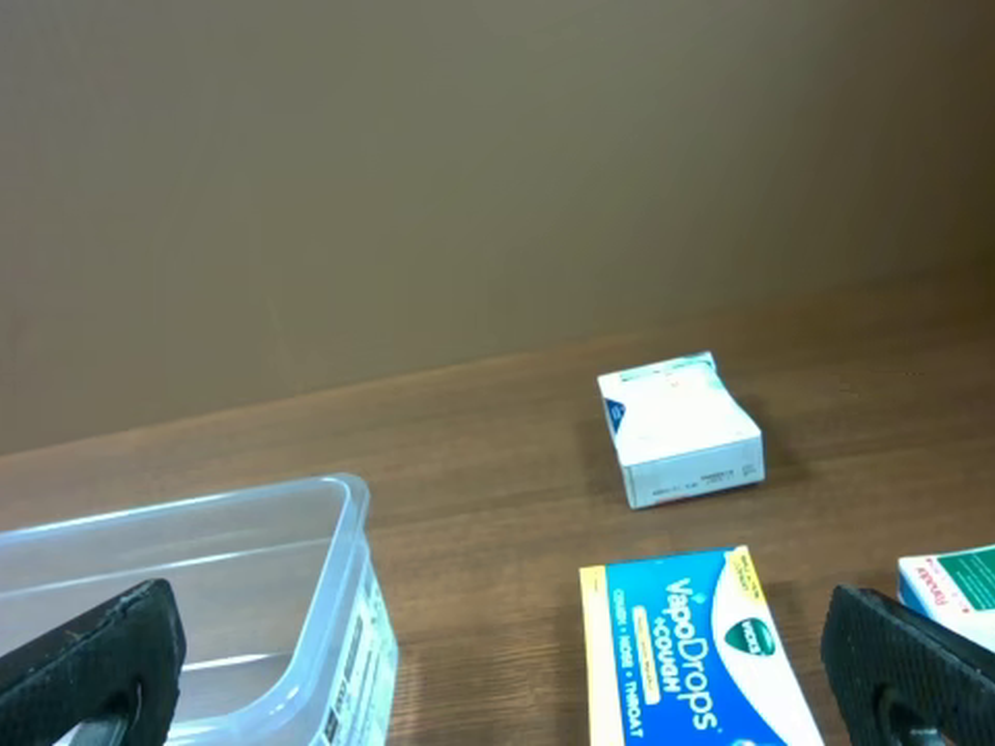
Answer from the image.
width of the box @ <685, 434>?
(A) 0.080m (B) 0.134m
(A)
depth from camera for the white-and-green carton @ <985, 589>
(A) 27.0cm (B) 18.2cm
(A)
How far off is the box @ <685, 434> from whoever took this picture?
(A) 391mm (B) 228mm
(A)
